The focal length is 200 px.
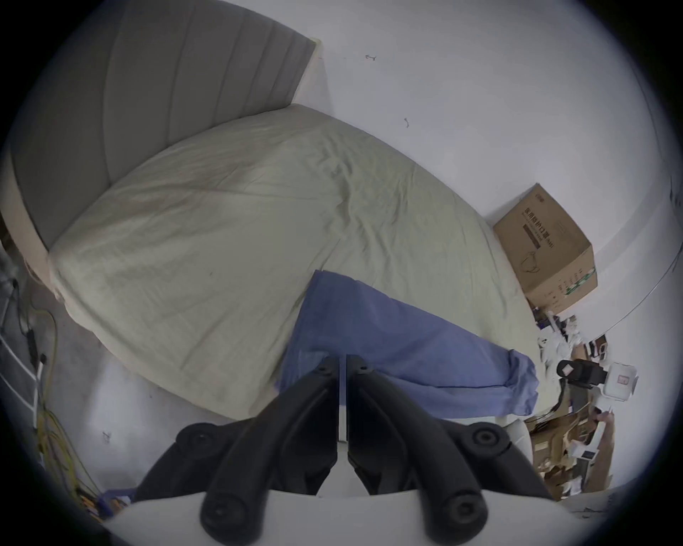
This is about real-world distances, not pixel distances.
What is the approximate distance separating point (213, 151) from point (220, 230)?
9.16 inches

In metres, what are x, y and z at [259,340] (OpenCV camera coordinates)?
(-0.082, 0.066, 0.184)

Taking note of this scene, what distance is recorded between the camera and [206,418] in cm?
12.2

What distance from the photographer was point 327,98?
775mm

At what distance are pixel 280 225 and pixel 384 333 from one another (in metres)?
0.209

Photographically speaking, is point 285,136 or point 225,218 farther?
point 285,136

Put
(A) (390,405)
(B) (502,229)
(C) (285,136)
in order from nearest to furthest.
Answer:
(A) (390,405), (C) (285,136), (B) (502,229)

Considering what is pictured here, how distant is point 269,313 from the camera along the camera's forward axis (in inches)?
8.04

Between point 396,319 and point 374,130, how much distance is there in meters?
1.028

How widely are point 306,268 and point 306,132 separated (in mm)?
544

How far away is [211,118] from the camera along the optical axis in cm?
34.0

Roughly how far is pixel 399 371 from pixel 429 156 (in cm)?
112.9

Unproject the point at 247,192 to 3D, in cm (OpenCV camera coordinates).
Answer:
(-15.2, -13.2, 28.8)

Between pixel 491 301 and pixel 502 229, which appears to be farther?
pixel 502 229

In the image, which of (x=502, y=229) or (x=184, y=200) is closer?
(x=184, y=200)

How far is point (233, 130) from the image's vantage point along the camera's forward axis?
0.385 meters

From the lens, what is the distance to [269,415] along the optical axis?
0.184 ft

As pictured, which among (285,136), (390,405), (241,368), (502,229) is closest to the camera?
(390,405)

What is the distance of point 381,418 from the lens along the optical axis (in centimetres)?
6.1

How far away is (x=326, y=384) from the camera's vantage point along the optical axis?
0.258ft

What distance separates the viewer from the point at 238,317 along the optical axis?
18.6cm

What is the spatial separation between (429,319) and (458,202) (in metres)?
0.910

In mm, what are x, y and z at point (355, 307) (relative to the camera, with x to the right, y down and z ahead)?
(17, 44, 259)
